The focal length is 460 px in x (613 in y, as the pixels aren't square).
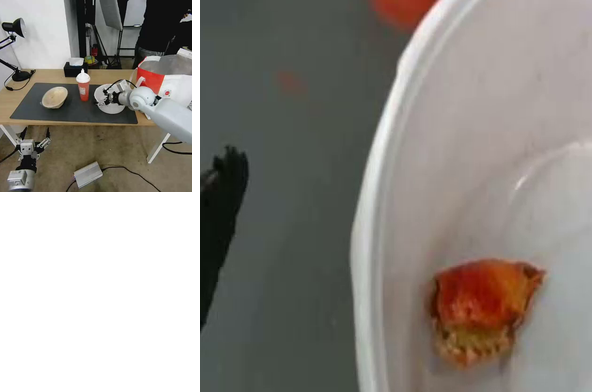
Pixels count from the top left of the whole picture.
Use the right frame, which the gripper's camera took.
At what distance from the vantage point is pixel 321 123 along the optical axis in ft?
0.756

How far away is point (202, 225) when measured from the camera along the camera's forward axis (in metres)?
0.099

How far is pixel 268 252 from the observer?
0.206m

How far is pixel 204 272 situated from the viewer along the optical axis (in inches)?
3.90

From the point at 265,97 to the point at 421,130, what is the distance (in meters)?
0.116

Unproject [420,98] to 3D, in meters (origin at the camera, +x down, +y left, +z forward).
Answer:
(-0.023, -0.008, 0.142)

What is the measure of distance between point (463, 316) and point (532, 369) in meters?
0.039

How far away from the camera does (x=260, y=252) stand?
8.11 inches

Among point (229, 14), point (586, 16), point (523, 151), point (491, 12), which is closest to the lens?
point (491, 12)

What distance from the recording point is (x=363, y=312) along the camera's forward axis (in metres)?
0.106

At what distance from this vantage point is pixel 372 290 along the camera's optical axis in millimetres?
109

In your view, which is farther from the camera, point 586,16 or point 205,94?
point 205,94

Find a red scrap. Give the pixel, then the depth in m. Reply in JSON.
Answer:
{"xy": [482, 305], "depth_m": 0.179}

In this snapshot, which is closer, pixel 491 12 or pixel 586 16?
pixel 491 12

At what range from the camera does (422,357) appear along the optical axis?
0.186m

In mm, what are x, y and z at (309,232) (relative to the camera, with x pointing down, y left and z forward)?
(13, 40, 210)

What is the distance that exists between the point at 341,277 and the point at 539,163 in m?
0.105

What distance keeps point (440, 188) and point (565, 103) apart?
0.073 meters
